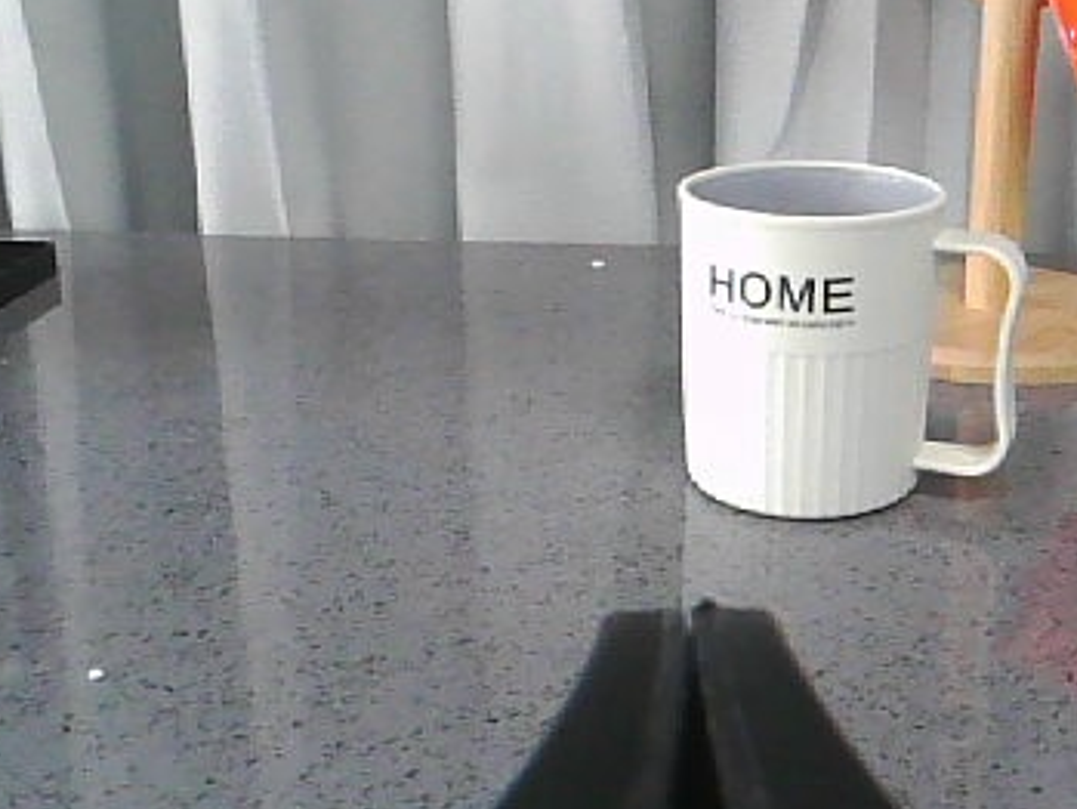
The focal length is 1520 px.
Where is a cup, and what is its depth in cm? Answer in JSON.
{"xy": [810, 282], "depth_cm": 43.7}
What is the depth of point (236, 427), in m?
0.539
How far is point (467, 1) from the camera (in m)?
0.755
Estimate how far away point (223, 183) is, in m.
0.790
